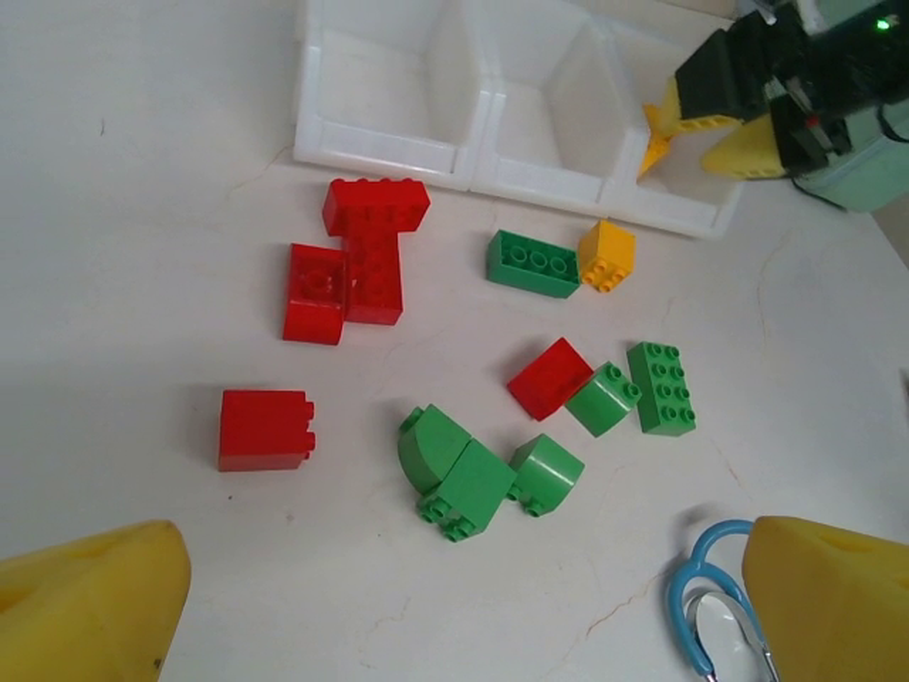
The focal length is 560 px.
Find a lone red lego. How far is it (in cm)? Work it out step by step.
Location: (266, 428)
Edge pixels: (220, 430), (308, 430)
Apparent size = 308 - 220 = 88 px
True size ~ 3.9 cm
Depth = focal length * true size / apparent size = 560 * 3.9 / 88 = 24.8 cm
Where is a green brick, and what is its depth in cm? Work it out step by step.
Location: (534, 263)
Edge pixels: (486, 253), (578, 276)
Apparent size = sqrt((578 - 486)**2 + (276 - 253)**2) = 95 px
True size ~ 6.9 cm
Depth = focal length * true size / apparent size = 560 * 6.9 / 95 = 40.7 cm
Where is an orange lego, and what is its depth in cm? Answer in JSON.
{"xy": [607, 256], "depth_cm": 40.9}
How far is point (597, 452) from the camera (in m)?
0.364
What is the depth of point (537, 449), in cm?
31.2
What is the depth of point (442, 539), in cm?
30.1
